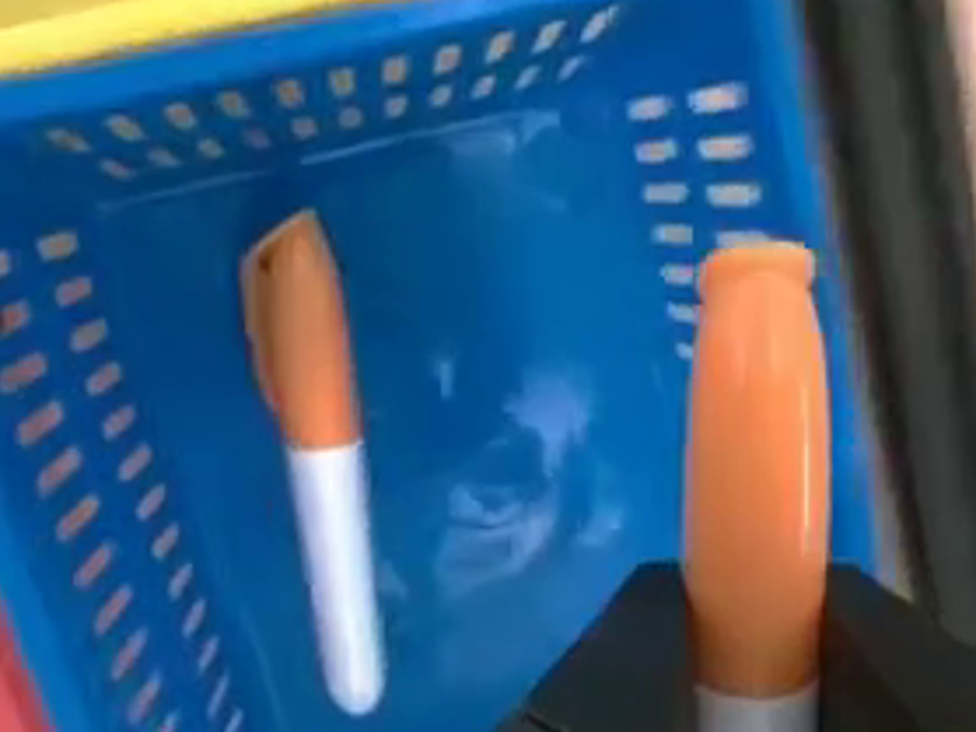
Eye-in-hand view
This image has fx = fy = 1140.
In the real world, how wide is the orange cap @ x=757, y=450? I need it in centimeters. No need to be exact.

1 centimeter.

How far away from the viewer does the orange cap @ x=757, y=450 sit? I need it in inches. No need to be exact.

4 inches.

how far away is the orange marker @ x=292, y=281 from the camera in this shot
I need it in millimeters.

181 millimeters.

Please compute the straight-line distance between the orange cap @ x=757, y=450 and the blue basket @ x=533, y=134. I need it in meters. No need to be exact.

0.12 meters.

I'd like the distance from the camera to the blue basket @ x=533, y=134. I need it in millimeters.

195 millimeters.

